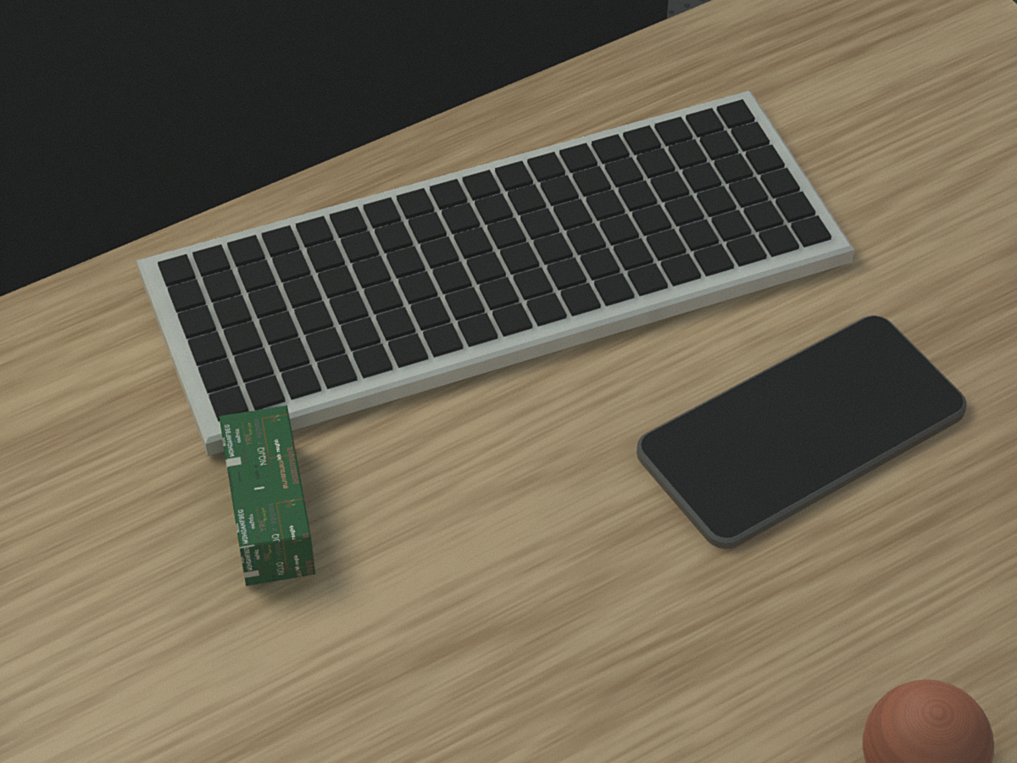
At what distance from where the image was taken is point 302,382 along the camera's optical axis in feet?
3.580

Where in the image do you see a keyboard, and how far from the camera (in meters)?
[488,266], 1.140 meters

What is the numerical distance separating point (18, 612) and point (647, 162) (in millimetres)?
416

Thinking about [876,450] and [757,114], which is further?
[757,114]

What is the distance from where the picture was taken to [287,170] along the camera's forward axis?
1609 mm

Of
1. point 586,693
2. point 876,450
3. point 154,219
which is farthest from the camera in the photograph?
point 154,219

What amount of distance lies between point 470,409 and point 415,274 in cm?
8.6

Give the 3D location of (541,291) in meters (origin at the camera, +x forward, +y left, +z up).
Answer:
(1.130, -0.017, 0.047)

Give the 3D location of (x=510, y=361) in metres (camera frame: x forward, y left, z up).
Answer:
(1.116, -0.001, 0.010)

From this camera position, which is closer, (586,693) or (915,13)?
(586,693)

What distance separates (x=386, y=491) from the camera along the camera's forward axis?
1.071 meters

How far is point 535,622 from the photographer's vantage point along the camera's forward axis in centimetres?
102.4

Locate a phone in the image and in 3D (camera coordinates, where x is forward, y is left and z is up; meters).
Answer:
(799,431), at (1.084, -0.145, -0.025)

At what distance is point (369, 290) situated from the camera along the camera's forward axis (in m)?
1.130

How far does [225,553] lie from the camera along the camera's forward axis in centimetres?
104.7

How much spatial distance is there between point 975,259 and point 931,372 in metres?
0.092

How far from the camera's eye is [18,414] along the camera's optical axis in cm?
110.0

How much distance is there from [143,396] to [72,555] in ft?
0.330

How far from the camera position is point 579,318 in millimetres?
1122
